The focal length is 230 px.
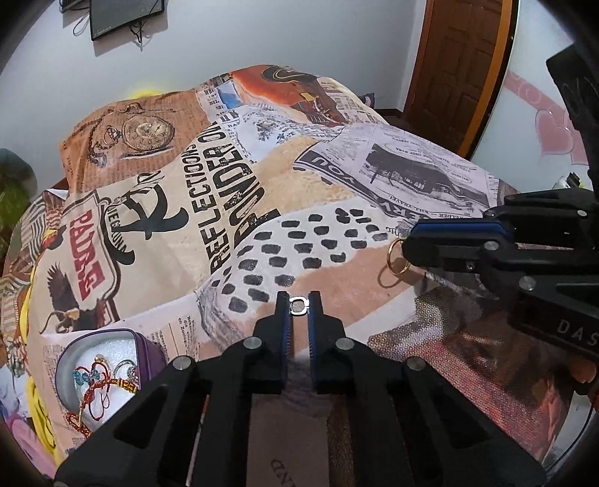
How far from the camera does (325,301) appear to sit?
12.3cm

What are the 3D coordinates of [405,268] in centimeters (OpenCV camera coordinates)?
(6.7, 1.7, 13.6)

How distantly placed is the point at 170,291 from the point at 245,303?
0.088m

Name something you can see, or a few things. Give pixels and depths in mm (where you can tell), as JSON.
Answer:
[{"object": "gold ring", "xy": [397, 257]}, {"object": "yellow cloth", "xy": [34, 393]}, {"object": "newspaper-print bedspread", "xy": [231, 194], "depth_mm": 219}, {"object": "wooden door", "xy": [460, 67]}, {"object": "purple heart-shaped jewelry box", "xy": [112, 359]}, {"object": "red-gold bracelet", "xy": [99, 385]}]

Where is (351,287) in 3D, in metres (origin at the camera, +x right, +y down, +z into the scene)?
(0.030, 0.026, 0.129)

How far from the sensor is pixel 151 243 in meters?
0.179

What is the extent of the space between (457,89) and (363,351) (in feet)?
6.752

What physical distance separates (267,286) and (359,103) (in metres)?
0.578

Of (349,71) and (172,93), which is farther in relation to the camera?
(349,71)

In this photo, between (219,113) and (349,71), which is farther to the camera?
(349,71)

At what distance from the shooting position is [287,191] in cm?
17.5

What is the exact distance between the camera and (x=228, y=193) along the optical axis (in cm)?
22.0

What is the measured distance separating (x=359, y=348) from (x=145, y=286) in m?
0.177

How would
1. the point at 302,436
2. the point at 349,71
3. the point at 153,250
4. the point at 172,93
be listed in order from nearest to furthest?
the point at 302,436 < the point at 153,250 < the point at 172,93 < the point at 349,71

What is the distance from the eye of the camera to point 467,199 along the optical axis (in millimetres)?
210

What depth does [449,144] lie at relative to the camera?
1.505m

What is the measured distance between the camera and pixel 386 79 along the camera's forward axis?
154.0 cm

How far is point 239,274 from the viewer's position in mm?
133
